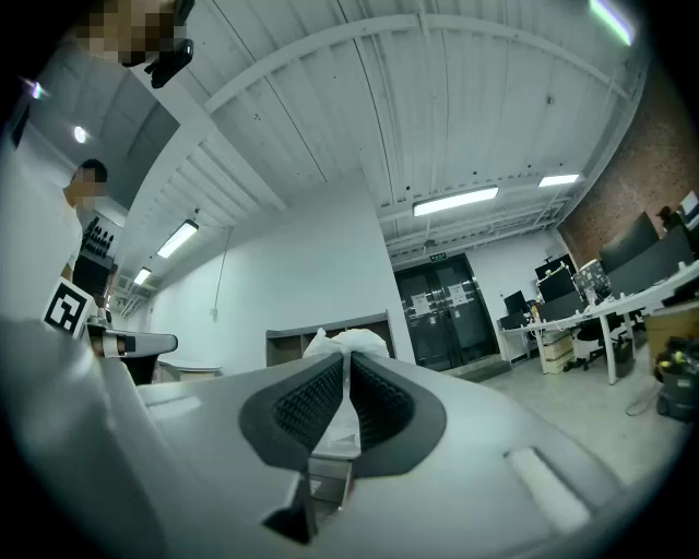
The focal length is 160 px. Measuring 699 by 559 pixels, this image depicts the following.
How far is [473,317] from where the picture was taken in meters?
2.938

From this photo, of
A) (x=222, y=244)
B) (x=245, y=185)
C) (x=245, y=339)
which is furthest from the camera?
(x=222, y=244)

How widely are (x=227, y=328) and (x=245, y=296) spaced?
385mm

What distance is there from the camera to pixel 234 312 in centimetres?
143.8

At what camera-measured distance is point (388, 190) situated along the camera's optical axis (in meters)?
1.953

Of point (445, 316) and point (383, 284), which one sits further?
point (445, 316)

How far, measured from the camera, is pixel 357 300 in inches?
43.56

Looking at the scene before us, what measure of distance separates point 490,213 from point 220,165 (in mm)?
4075

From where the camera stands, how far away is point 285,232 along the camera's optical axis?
1600mm

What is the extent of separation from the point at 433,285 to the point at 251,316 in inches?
136.07

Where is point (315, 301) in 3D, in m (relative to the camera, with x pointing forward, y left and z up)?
(1.203, 0.264, -0.192)

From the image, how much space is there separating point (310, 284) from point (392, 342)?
74.9cm

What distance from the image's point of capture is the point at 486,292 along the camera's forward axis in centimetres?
291.9

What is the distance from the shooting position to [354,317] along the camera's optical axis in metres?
1.072

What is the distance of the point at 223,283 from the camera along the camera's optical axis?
5.450 ft

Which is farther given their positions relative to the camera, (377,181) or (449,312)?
(449,312)

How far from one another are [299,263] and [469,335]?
136.83 inches

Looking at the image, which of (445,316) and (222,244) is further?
(445,316)

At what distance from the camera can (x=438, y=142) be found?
54.16 inches

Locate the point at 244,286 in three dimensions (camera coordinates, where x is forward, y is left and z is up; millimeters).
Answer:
(1518, 1086, -108)

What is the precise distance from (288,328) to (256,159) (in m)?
1.640

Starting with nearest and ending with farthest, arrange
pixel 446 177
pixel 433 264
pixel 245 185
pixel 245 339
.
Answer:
pixel 245 339, pixel 245 185, pixel 446 177, pixel 433 264

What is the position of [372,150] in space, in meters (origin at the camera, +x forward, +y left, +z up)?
(1.454, -0.230, 1.296)
